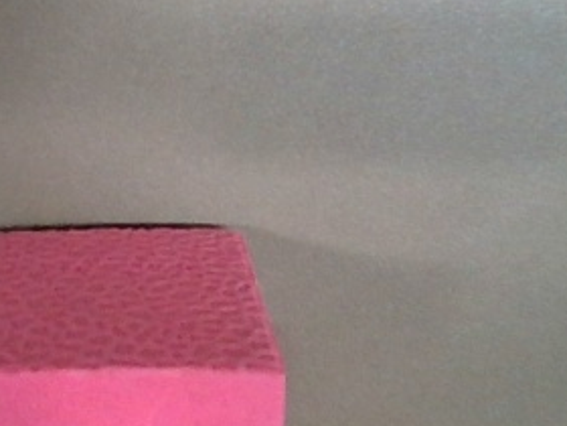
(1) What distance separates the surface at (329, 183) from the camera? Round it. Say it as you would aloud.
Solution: seventeen centimetres
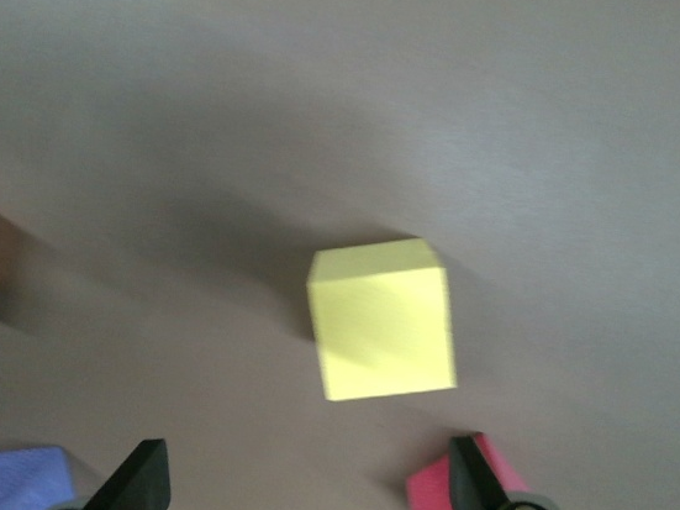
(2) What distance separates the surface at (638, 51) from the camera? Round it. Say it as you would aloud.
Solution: twenty-four centimetres
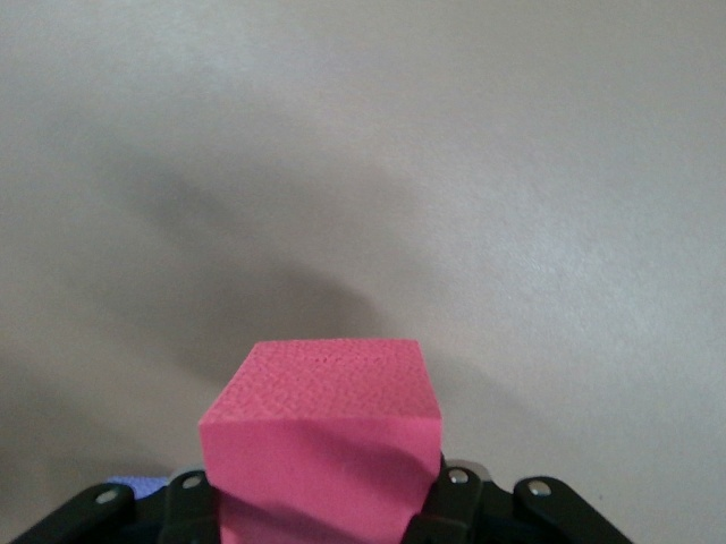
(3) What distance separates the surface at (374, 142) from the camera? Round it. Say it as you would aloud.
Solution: twenty-one centimetres
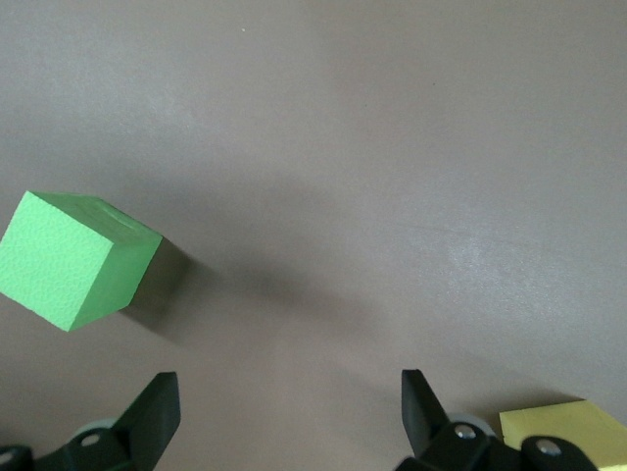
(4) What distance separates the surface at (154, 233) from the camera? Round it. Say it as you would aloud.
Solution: twenty-seven centimetres
